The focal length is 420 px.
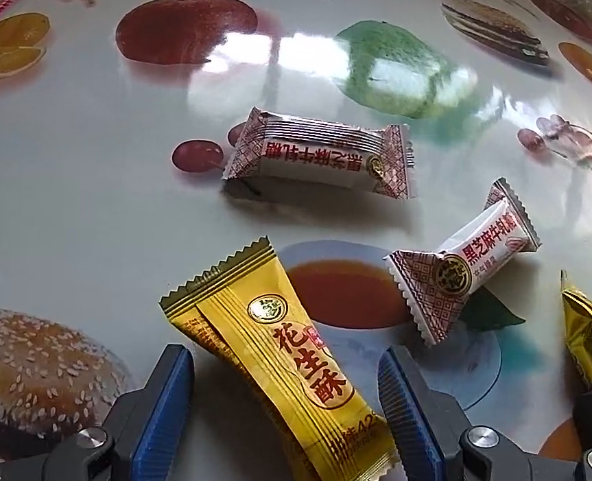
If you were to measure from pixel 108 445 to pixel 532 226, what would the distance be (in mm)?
171

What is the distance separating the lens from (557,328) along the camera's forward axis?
0.15 meters

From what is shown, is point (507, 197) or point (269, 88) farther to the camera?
point (269, 88)

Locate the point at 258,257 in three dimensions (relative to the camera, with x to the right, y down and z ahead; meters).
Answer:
(-0.011, 0.005, 0.126)

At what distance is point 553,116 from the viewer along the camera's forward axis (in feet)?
0.72

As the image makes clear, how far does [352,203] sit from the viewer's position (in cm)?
16.3

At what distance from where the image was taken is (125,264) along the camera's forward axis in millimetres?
139

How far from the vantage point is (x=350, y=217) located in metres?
0.16

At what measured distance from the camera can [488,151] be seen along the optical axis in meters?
0.19

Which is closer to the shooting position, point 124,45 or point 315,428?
point 315,428

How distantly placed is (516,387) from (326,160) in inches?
4.33

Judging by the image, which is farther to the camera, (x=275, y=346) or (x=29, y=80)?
(x=29, y=80)

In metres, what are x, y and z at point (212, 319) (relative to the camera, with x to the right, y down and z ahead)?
(-0.022, 0.021, 0.110)

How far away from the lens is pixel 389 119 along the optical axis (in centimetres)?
19.2

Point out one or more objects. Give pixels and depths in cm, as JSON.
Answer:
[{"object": "yellow peanut-candy packet", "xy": [286, 372], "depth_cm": 10.6}]

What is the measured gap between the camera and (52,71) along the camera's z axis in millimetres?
186

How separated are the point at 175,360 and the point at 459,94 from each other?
197 millimetres

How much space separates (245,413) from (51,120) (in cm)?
15.5
